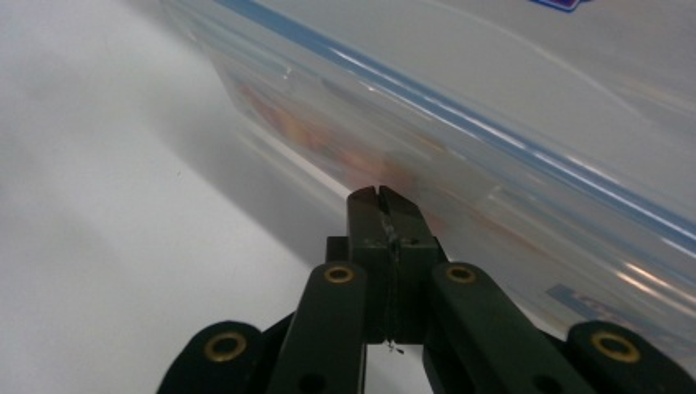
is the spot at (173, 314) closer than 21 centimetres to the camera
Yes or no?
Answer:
yes
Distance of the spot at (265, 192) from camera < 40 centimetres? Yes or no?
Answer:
yes
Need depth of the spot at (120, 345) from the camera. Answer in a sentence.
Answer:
The depth is 13.1 centimetres.
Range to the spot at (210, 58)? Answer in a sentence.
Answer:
I'd say 18.6 centimetres.
